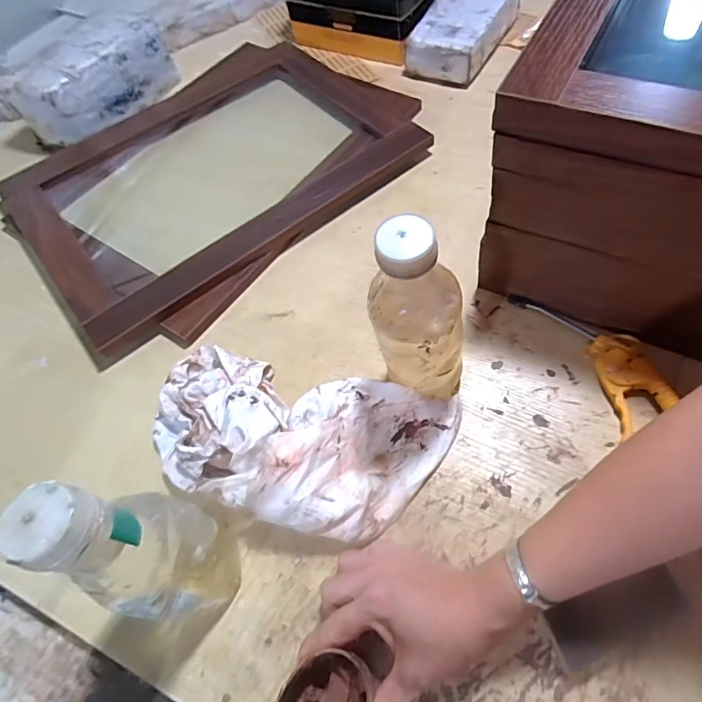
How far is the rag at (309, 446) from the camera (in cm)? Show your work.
Edges: (159, 393), (444, 460)
True size ≈ 25.9 cm
Size in pixels = √((444 - 159)² + (460 - 393)²) = 293 px
Focal length ≈ 480 px
Distance = focal length × true size / size in pixels = 480 × 25.9 / 293 = 42.4 cm
